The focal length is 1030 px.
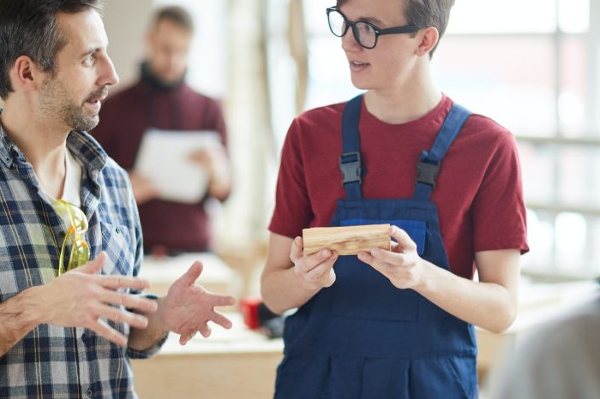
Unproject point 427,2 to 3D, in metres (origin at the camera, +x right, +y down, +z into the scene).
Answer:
(0.30, -0.47, 2.46)

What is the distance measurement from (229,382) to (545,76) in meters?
3.16

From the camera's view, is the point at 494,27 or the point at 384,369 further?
the point at 494,27

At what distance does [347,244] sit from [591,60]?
3730 mm

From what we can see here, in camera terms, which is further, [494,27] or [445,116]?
[494,27]

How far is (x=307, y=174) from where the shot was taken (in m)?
2.56

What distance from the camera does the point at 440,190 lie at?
2.45 meters

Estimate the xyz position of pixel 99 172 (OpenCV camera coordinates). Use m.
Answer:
(-0.50, -0.07, 2.57)

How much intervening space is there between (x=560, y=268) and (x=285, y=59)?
8.57ft

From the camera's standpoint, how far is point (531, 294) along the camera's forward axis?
4467 millimetres

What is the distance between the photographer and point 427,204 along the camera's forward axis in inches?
96.0

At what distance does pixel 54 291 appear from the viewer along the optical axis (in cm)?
209

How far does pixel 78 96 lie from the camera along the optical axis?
2.45 meters

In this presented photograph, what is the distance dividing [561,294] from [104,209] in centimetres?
261

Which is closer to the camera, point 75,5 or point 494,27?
point 75,5

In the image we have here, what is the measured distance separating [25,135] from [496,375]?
2101 millimetres

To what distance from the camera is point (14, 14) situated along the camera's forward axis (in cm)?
243

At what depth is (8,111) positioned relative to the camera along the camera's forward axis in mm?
2483

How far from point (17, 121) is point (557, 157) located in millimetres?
3893

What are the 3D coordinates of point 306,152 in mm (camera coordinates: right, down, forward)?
(16, -116, 2560)

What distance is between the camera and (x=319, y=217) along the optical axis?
100 inches
